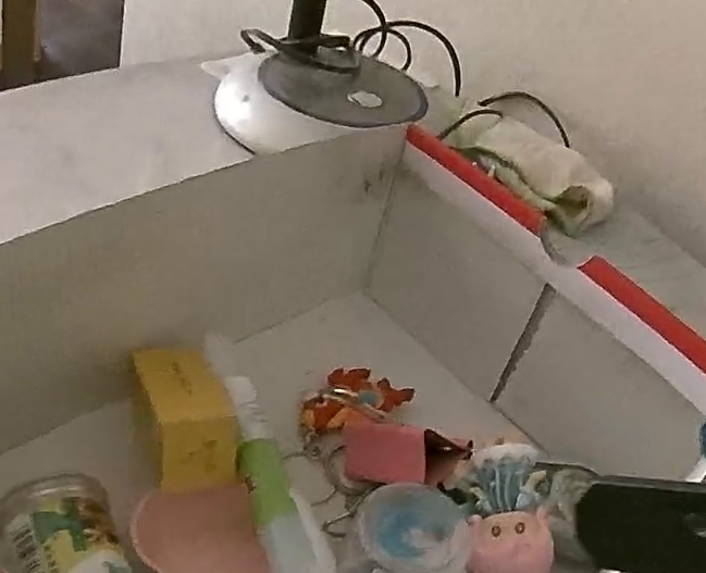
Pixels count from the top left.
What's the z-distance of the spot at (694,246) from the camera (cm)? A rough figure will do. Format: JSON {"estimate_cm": 65}
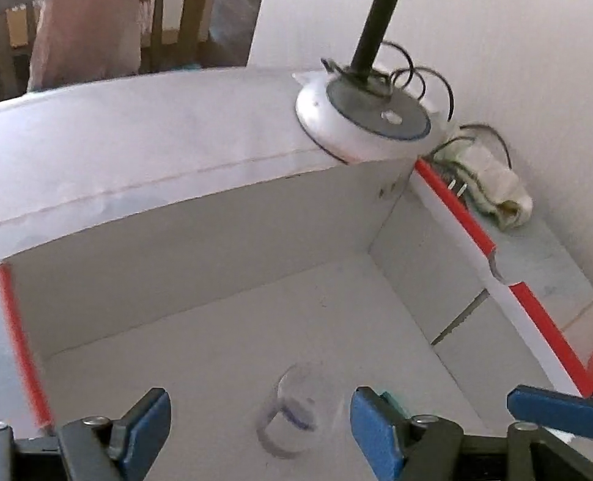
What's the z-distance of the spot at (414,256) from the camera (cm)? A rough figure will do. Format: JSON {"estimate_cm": 34}
